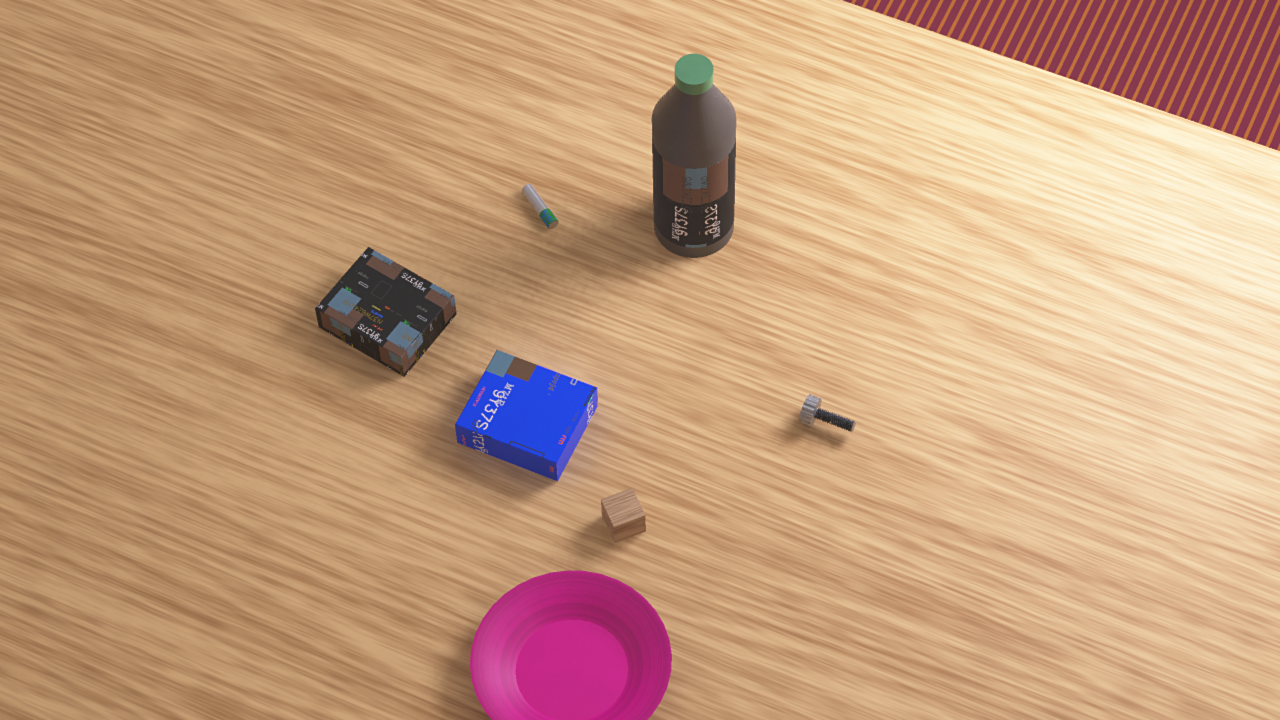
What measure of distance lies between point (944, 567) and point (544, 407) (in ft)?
1.099

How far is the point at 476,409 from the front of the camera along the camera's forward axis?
225.7cm

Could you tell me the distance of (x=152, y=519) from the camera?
2.243 metres

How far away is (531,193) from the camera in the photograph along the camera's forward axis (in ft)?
7.837

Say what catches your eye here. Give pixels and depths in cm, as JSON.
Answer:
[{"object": "box", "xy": [526, 415], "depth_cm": 225.3}, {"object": "bottle", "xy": [694, 162], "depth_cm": 225.2}]

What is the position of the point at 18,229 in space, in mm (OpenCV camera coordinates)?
(-516, -108, 2390)

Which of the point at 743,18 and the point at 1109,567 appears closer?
the point at 1109,567

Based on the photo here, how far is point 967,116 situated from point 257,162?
0.600 metres

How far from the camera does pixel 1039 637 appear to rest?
217.7cm

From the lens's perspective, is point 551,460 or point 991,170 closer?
point 551,460

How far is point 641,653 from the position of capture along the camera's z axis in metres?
2.164

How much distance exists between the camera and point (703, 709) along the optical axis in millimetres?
2150

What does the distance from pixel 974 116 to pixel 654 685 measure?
1.972 feet

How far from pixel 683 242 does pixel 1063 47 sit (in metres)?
1.433

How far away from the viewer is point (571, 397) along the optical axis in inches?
89.04

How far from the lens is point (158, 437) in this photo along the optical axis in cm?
228.2

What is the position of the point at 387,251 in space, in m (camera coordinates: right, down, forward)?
(-0.208, -0.089, 2.373)
